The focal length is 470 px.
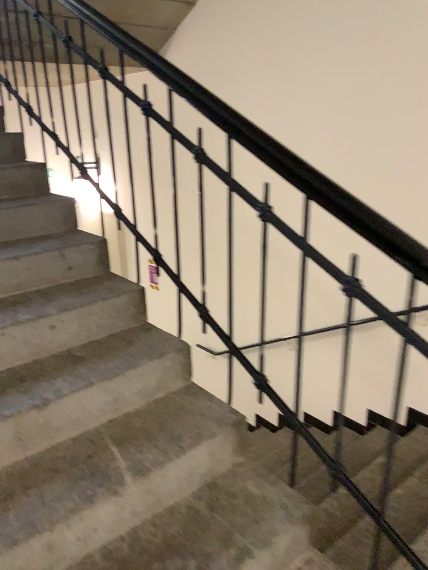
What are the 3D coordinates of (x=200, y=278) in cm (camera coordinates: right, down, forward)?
(-4, 0, 168)

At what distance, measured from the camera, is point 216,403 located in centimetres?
161

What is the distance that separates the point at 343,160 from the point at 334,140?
0.15 m

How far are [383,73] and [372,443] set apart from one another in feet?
8.04

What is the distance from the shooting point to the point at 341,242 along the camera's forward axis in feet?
11.4

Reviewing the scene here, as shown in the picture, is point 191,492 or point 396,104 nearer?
point 191,492

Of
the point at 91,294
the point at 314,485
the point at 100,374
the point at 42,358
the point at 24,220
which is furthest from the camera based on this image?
the point at 314,485

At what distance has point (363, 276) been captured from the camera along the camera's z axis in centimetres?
331

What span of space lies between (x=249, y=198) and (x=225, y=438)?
775 millimetres

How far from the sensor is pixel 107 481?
130cm

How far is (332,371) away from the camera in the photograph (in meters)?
3.77

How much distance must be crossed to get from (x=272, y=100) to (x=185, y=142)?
2.44 metres

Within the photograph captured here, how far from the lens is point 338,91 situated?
3148 millimetres

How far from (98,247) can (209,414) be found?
0.96 metres

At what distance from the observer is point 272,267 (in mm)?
3770

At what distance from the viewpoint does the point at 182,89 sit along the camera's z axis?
1.52 m

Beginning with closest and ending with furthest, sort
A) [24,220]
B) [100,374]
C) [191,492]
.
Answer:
[191,492] < [100,374] < [24,220]

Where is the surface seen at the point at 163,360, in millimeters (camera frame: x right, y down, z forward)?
(-180, 294, 1683)

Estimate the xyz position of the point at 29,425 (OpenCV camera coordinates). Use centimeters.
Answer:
(-55, 44, 141)

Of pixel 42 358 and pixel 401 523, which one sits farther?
pixel 401 523

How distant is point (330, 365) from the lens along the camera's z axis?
375cm

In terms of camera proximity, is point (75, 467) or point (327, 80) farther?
point (327, 80)

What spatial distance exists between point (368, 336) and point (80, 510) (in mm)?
2634
